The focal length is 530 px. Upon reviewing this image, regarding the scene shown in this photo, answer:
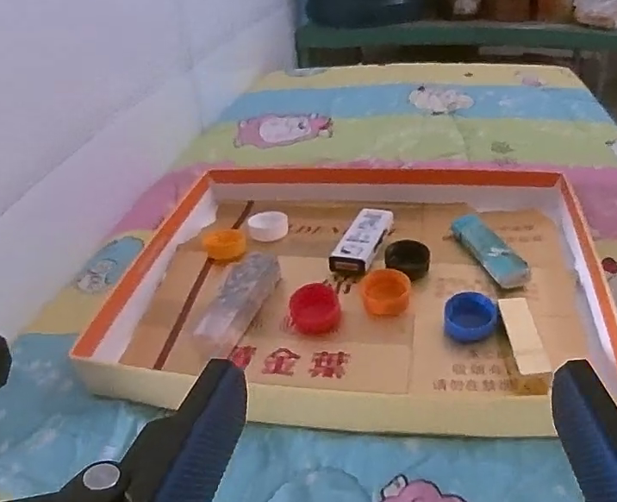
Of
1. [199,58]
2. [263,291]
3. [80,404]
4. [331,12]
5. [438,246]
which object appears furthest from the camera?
[331,12]

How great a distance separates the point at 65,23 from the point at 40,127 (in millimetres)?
92

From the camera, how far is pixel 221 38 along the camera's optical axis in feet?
2.282

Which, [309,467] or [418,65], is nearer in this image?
[309,467]

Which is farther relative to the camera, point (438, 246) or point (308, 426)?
point (438, 246)

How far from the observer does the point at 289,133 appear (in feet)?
1.949

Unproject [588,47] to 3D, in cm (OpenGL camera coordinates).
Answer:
(56.2, 42.2, -92.3)

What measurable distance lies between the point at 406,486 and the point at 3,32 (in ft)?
1.273

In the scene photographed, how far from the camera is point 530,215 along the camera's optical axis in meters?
0.388

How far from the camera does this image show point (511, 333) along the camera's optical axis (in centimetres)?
27.0

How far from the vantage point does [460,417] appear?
232 mm

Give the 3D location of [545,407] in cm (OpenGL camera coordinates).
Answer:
(10.6, -7.3, -21.8)

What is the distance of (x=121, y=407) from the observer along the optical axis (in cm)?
28.4

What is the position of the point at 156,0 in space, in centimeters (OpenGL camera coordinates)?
(-17.6, 26.7, -52.0)

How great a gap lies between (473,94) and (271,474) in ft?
1.849

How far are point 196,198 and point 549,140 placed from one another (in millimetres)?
364

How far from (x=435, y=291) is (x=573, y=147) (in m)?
0.286

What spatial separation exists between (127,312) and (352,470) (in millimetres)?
182

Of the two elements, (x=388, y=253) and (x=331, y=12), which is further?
(x=331, y=12)

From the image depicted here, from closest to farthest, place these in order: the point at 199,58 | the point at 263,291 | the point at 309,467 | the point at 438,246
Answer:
the point at 309,467
the point at 263,291
the point at 438,246
the point at 199,58

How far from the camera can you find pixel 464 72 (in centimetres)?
74.1

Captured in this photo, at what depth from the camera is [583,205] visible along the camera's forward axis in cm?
40.0

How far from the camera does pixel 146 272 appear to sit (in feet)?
1.182
